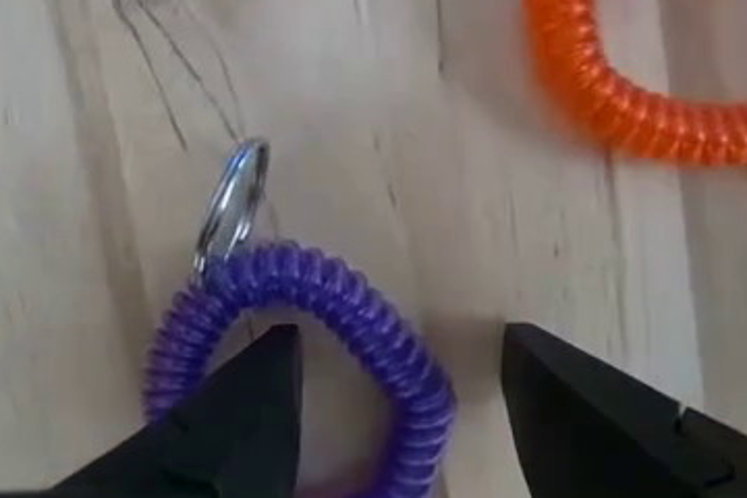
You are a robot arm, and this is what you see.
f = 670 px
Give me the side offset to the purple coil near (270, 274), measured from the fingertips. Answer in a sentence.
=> The off-center distance of the purple coil near (270, 274) from the gripper centerline is 2.2 cm to the left.
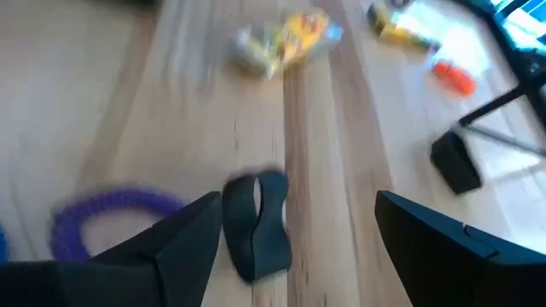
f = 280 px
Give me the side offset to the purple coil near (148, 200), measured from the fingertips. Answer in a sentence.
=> The off-center distance of the purple coil near (148, 200) from the gripper centerline is 6.9 cm to the left.
